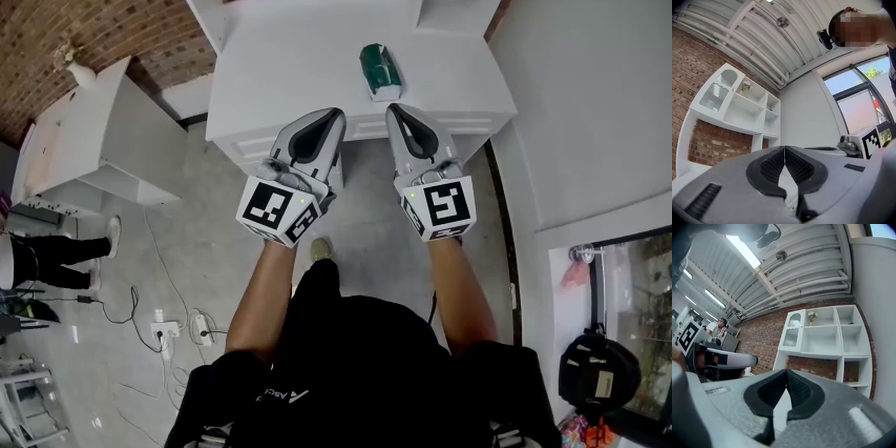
* **range to point [844, 319] (centimetres):** 79.3
* **camera range to the small plant-like sprig at [811, 317] (centimetres):** 89.2
* **point [789, 314] depth value (centimetres):** 108.6
